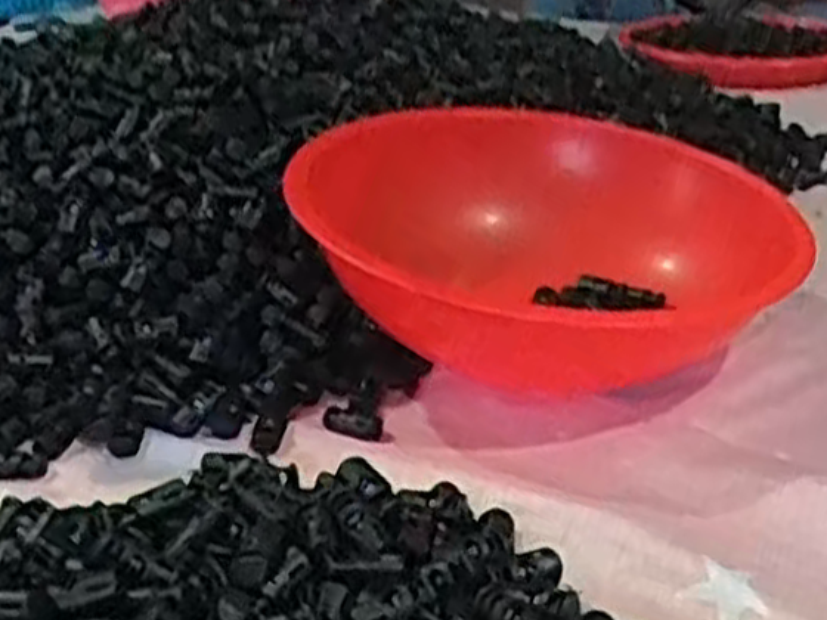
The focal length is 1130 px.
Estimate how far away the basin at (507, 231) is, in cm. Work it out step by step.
Opposite edges: (283, 198), (816, 238)
Physical span ≈ 26.8 cm
Span in the image = √((816 − 283)² + (238 − 198)²) = 534 px
Depth = focal length × physical span / span in the image = 1130 × 26.8 / 534 = 56.7 cm
